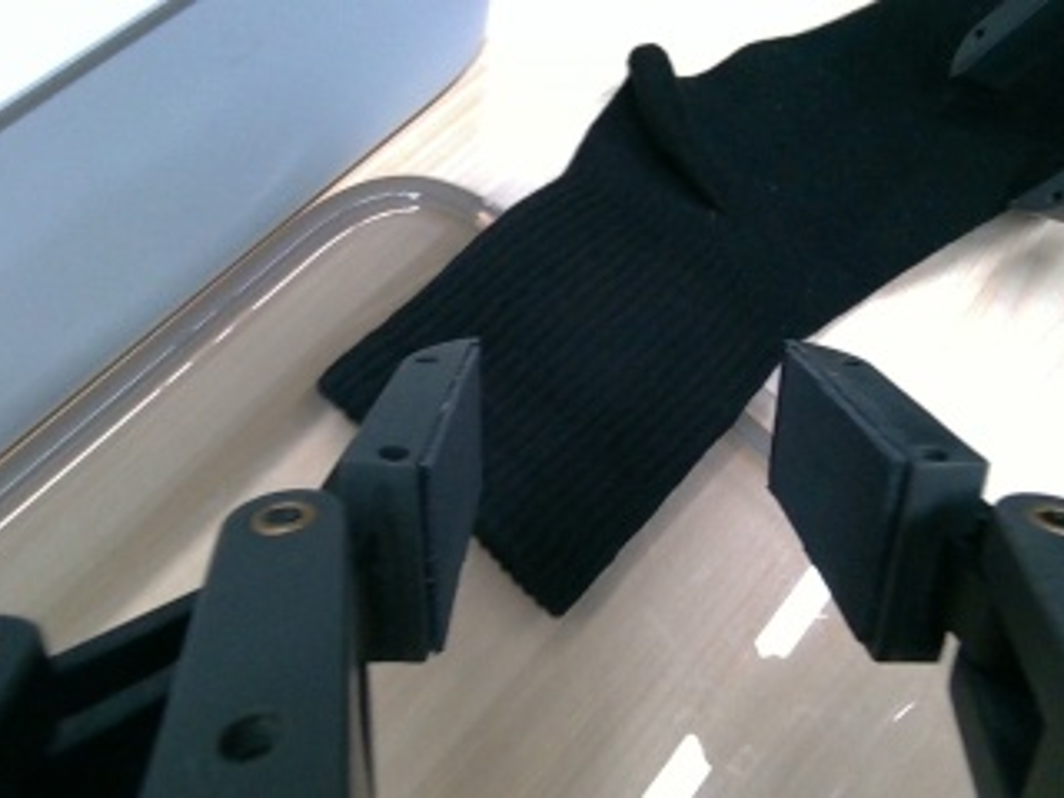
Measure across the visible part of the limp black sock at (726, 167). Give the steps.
Actual size ≈ 9.1 cm
Endpoints: (632, 59), (847, 304)
Size in the image = √((847 − 632)² + (304 − 59)²) = 326 px
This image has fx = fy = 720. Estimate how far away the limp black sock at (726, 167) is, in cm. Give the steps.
Depth = focal length × actual size / size in the image = 720 × 9.1 / 326 = 20.1 cm
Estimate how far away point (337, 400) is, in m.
0.17
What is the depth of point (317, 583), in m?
0.06
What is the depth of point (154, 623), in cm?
7.0
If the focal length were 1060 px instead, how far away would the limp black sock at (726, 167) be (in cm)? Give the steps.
Depth = focal length × actual size / size in the image = 1060 × 9.1 / 326 = 29.6 cm
